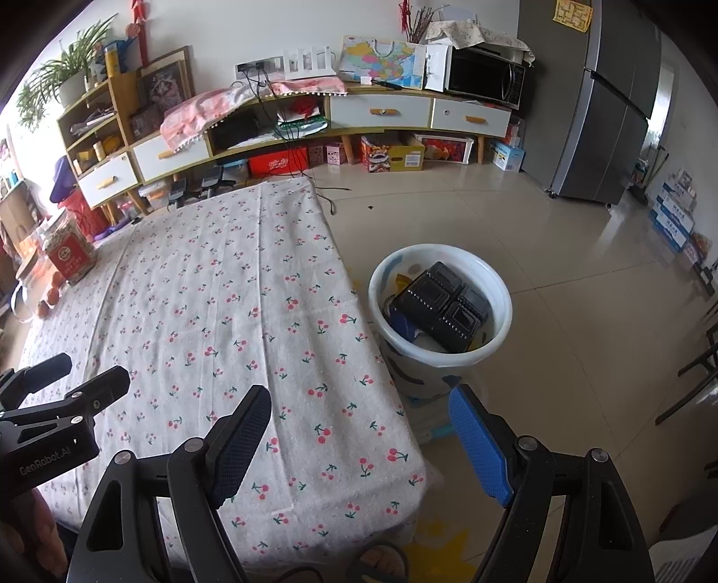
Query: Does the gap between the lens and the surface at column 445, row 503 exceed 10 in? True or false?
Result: True.
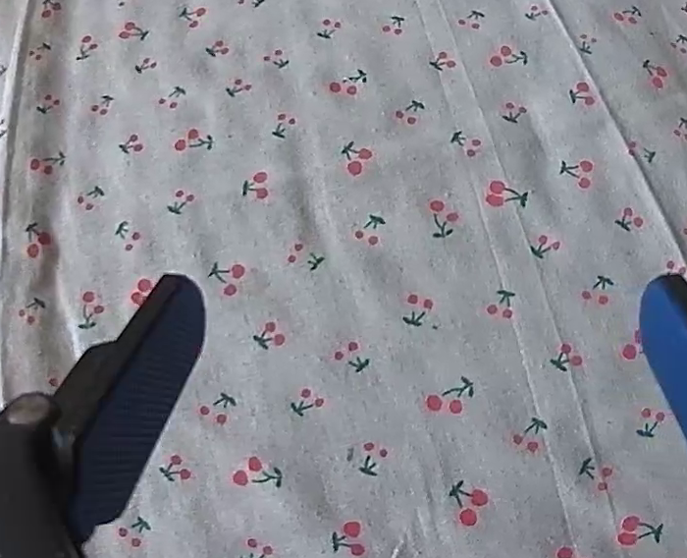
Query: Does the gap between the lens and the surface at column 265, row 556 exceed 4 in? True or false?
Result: True.
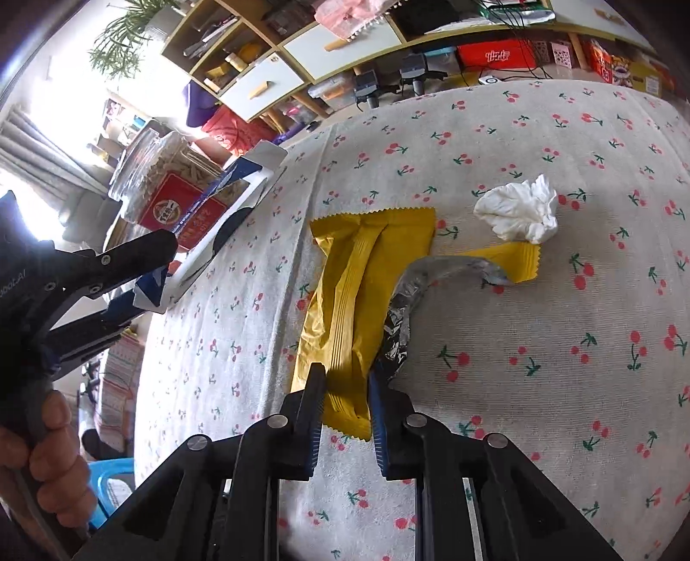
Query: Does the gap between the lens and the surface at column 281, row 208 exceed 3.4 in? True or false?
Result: True.
